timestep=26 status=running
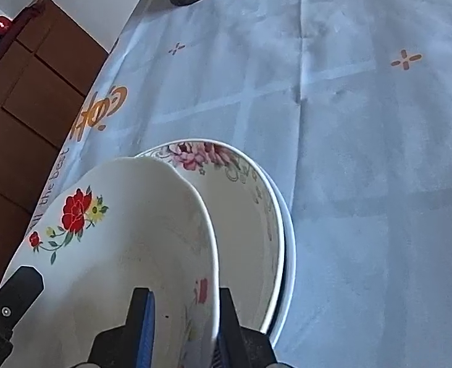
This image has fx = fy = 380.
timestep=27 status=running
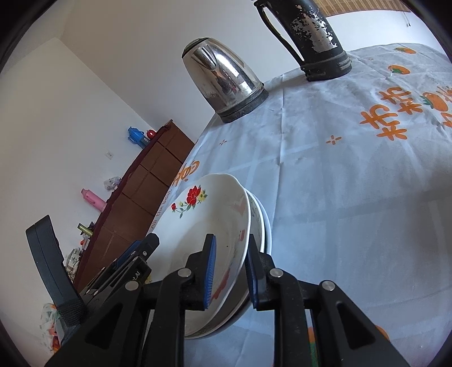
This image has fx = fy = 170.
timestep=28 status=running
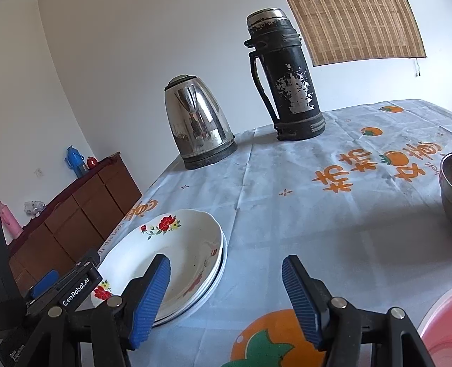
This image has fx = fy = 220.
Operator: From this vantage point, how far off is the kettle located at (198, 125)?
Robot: 54.3 centimeters from the camera.
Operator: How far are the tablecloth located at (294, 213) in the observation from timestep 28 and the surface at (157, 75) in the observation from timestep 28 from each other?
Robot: Roughly 194.5 centimeters.
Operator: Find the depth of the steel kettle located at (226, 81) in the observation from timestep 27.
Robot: 36.8 centimeters from the camera.
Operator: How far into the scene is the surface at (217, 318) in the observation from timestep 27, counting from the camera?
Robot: Around 9.1 centimeters.
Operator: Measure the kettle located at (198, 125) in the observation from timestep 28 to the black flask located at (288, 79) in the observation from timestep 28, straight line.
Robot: 25.1 centimeters or so.
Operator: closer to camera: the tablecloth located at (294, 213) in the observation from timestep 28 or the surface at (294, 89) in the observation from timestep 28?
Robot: That's the tablecloth located at (294, 213) in the observation from timestep 28.
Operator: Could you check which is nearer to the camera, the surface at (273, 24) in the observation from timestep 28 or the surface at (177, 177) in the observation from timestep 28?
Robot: Should be the surface at (273, 24) in the observation from timestep 28.
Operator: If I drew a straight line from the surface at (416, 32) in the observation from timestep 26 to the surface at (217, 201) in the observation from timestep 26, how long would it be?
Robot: Estimated: 18.1 centimeters.
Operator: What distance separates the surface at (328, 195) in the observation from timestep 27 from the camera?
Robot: Close to 14.6 centimeters.
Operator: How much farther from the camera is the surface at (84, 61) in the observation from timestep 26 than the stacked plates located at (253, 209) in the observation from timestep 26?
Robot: I'd say 202.0 centimeters.
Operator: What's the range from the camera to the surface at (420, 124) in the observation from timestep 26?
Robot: Approximately 19.1 centimeters.
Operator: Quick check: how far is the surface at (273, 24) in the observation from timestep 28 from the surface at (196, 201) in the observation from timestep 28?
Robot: Somewhere around 42.3 centimeters.
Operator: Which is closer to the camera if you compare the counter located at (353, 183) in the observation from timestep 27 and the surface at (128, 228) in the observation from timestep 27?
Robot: The counter located at (353, 183) in the observation from timestep 27 sits closer.
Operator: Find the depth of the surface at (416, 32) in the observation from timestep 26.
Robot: It's roughly 22.5 centimeters from the lens.
